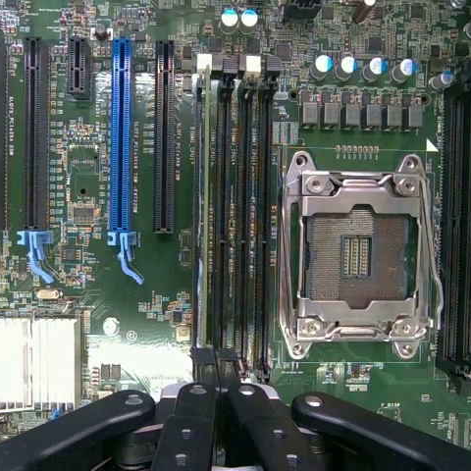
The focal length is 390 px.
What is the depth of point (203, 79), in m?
0.175
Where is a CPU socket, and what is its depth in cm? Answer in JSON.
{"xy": [359, 277], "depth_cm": 19.0}
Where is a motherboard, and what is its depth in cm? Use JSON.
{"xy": [132, 185], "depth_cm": 18.9}
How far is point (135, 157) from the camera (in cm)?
18.9
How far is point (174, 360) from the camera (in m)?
0.192
